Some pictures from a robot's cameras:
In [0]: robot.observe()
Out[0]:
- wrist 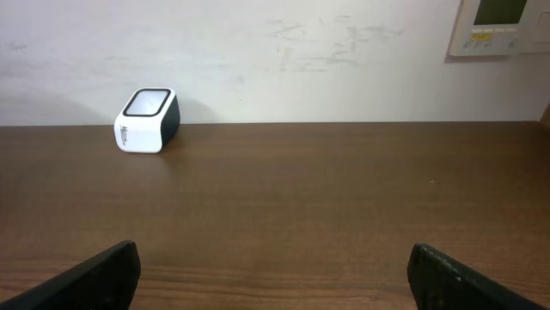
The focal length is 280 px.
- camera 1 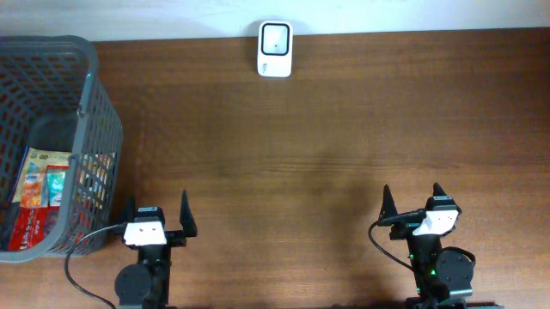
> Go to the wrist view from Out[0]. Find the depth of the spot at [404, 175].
approximately 444 mm
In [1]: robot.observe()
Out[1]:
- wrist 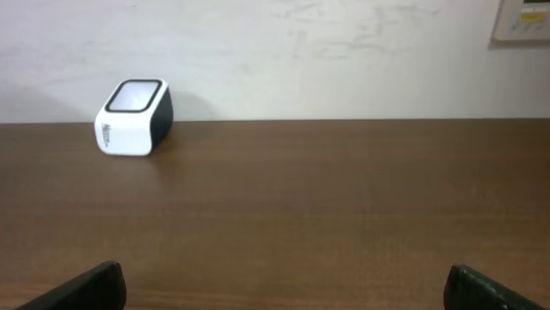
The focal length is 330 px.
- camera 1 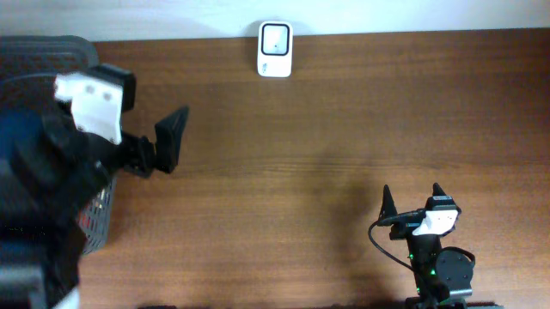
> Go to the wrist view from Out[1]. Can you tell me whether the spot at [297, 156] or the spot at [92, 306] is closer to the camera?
the spot at [92, 306]
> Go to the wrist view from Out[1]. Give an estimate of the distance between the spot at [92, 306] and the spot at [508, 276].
approximately 348 mm
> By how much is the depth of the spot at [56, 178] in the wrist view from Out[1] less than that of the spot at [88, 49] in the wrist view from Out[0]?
97 mm
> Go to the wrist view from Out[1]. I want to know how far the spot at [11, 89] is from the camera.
approximately 636 mm
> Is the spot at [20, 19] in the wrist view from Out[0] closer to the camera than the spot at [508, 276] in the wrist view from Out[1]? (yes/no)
no
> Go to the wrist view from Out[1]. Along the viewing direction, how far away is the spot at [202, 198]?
approximately 422 mm
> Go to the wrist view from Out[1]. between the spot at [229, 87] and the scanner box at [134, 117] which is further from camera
the spot at [229, 87]
